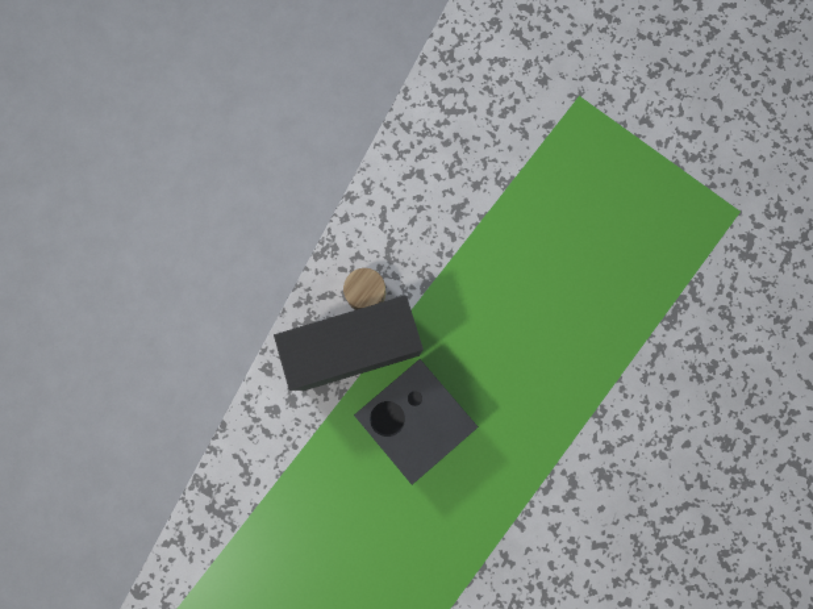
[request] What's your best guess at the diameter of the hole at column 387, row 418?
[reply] 32 millimetres.
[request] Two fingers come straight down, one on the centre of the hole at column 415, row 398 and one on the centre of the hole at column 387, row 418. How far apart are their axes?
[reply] 31 millimetres.
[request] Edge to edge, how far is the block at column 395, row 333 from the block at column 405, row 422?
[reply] 5 millimetres.
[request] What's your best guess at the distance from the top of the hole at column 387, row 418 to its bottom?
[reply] 33 millimetres.
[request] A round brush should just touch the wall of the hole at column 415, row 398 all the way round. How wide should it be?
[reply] 14 millimetres.
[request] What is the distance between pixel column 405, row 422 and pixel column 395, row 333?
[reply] 88 millimetres.
